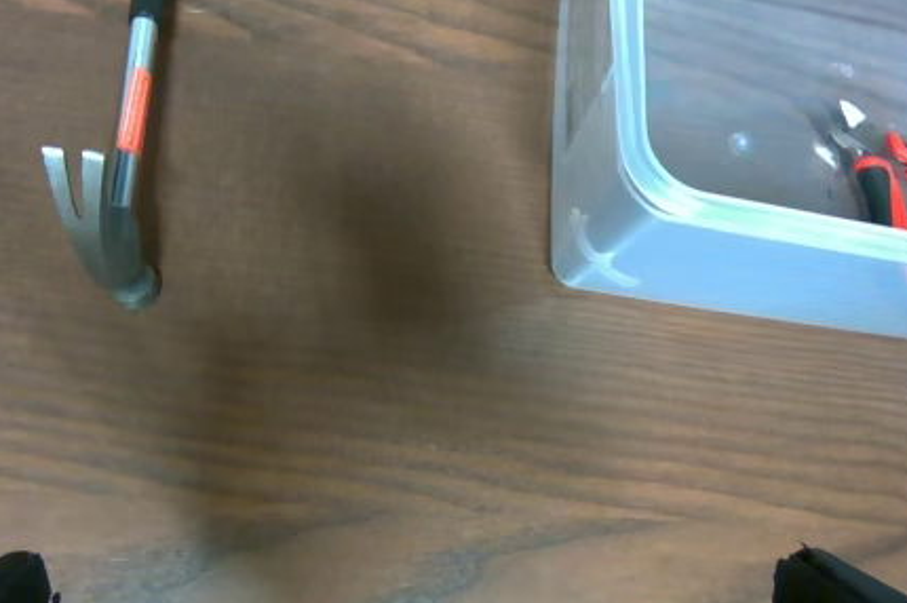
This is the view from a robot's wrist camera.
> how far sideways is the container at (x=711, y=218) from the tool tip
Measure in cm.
7.2 to the right
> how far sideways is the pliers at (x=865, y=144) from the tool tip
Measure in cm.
19.9 to the right
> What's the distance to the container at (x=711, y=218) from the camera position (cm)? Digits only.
17.8
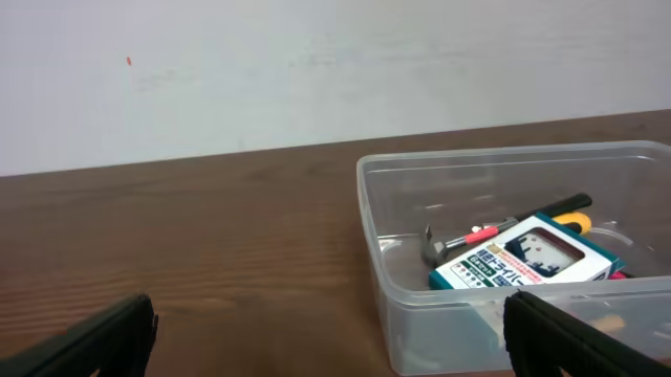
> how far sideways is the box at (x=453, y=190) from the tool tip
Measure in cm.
12.2 to the right
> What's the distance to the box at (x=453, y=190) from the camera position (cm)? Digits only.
36.0
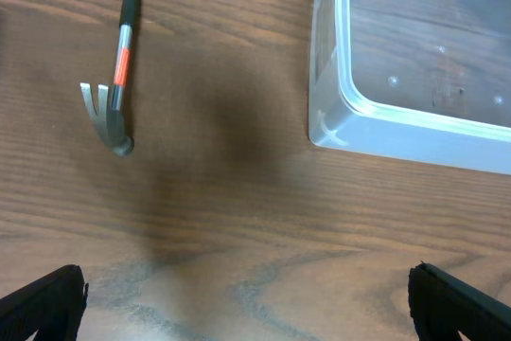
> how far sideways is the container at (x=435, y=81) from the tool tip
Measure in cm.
18.2 to the right
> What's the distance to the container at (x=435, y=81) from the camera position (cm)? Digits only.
31.2
